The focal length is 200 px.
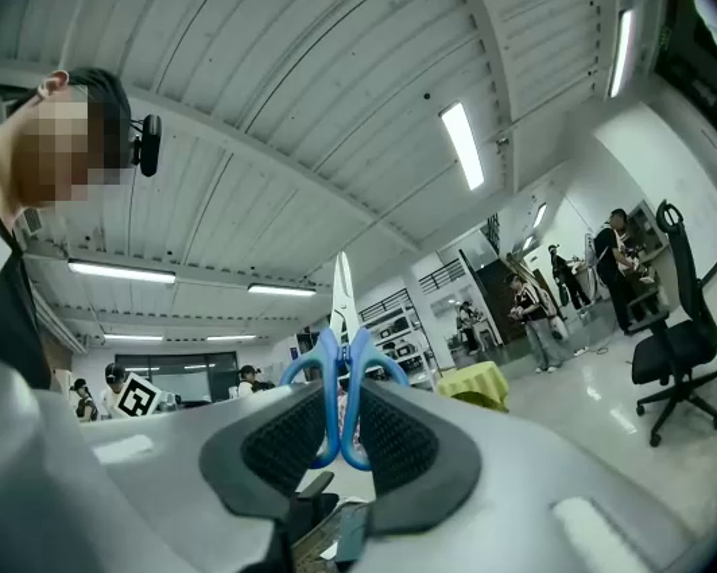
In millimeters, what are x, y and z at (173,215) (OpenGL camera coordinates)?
(-1794, 698, -1472)

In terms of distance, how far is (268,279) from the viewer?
3.155 m

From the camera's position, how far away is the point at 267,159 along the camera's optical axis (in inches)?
50.96

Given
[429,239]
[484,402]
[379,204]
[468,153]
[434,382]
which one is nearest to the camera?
[468,153]

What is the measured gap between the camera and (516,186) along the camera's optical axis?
2539mm

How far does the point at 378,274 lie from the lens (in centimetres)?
420.2

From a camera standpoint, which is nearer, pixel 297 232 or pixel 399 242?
pixel 297 232

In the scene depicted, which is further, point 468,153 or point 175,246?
point 175,246

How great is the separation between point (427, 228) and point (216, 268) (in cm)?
342.7

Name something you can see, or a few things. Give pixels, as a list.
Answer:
- blue handles (340, 388)

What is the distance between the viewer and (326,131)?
1420 mm

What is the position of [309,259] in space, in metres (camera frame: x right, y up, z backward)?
(-0.773, 0.425, -3.127)

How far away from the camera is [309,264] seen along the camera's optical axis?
3264 mm

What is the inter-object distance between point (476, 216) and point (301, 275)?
3.227 meters

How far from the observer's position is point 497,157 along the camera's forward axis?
2212 mm

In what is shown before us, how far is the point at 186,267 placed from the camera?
2110 mm

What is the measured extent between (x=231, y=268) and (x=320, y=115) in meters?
2.296

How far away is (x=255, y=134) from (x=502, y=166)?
3.175 m
